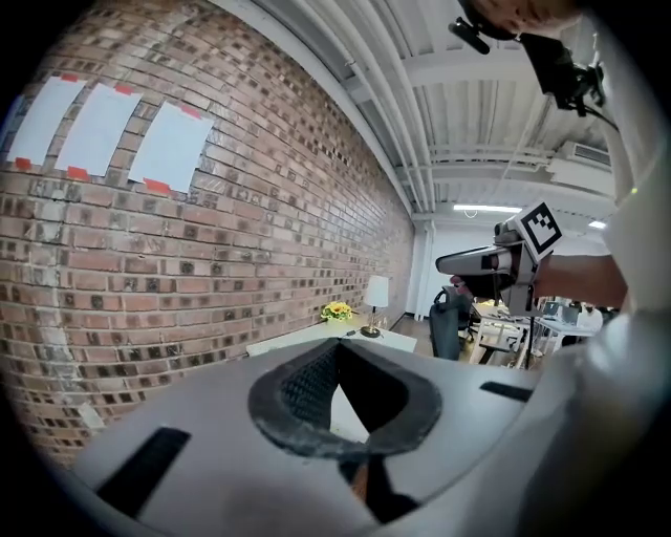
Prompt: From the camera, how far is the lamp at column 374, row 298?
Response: 91.8 centimeters

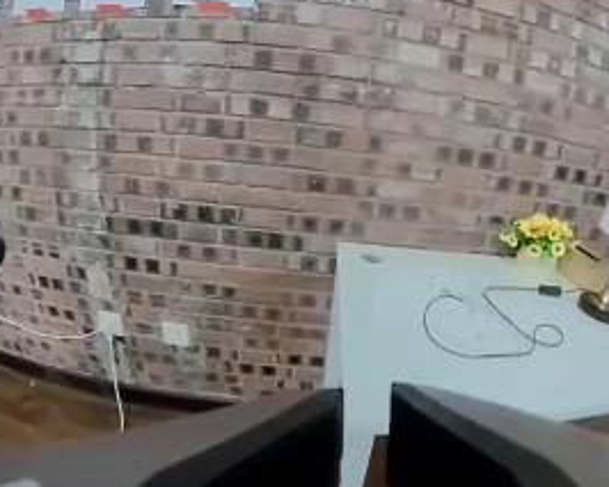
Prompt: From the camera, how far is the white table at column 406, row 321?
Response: 63.5 centimeters

